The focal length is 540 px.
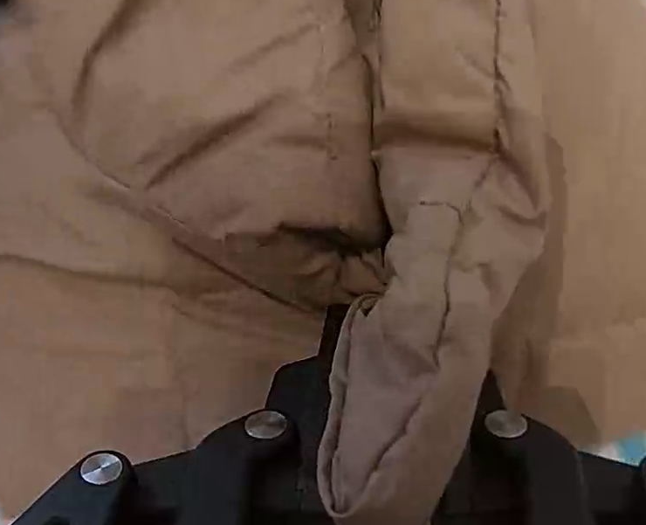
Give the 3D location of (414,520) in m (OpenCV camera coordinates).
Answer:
(0.012, 0.039, 0.073)

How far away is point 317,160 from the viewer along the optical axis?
12.2 cm

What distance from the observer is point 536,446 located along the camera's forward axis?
7.4 cm

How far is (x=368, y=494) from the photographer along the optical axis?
71mm

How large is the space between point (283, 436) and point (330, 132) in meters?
0.07

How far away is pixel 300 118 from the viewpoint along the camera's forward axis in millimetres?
122

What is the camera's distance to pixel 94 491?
0.228 ft

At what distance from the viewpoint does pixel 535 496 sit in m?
0.06

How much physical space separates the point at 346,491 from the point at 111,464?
3.6 centimetres

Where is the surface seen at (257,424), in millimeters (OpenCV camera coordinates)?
(-11, 27, 85)

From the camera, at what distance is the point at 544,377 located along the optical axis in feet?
0.38

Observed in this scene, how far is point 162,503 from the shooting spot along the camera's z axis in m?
0.07

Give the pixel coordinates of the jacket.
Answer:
(187, 29)
